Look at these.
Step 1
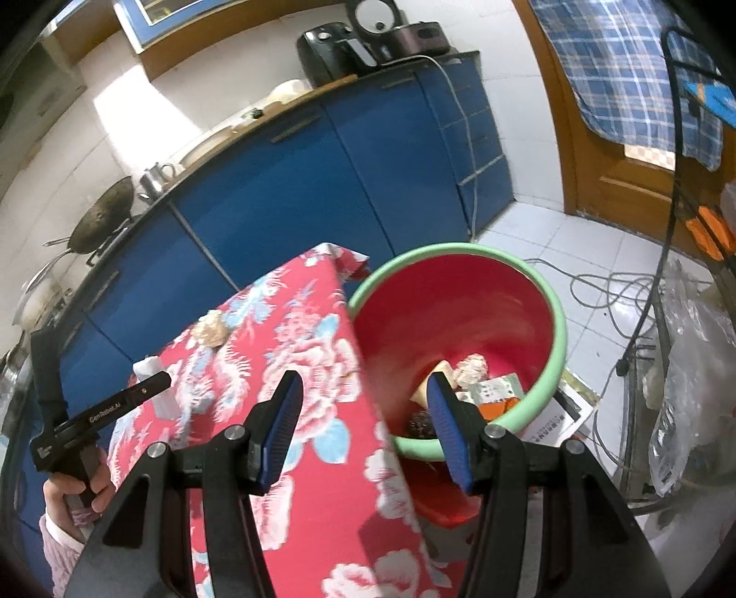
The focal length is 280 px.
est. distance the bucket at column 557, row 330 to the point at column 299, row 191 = 68.3 centimeters
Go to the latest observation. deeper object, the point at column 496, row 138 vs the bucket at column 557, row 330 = the point at column 496, row 138
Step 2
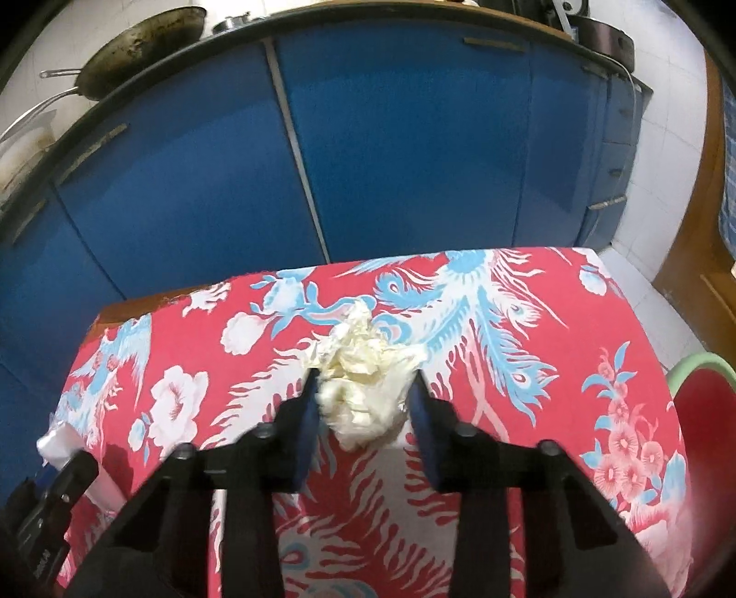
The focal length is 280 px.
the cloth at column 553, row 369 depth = 13.1 centimeters
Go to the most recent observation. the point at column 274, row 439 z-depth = 7.6 centimeters
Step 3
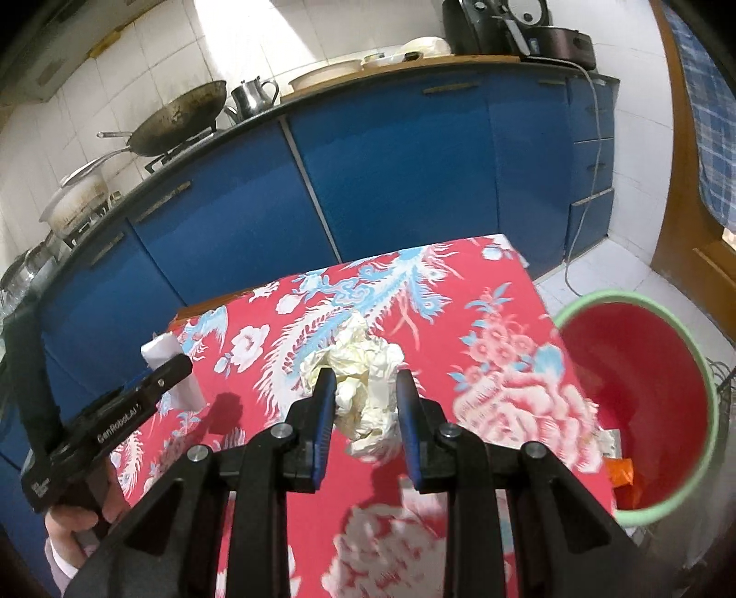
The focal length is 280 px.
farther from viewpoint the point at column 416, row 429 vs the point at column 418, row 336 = the point at column 418, row 336
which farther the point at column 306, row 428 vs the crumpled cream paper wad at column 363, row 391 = the crumpled cream paper wad at column 363, row 391
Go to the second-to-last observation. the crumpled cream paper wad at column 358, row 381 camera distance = 12.2 centimeters
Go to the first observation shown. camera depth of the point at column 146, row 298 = 56.6 centimeters
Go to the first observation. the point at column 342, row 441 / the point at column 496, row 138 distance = 132.4 centimeters
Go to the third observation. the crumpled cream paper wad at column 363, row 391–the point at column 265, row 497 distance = 6.9 centimeters
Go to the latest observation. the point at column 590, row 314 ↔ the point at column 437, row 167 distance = 48.0 centimeters
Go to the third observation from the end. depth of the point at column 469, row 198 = 104.5 centimeters
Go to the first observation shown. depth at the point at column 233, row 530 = 4.1 centimeters
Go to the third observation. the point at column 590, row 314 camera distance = 24.1 centimeters
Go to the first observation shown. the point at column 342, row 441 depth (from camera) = 19.5 centimeters
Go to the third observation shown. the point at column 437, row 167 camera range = 58.2 centimeters
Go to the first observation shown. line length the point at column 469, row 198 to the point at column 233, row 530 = 120.4 centimeters
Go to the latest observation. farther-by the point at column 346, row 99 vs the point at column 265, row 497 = 38.9 centimeters
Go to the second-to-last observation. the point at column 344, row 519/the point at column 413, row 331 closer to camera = the point at column 344, row 519
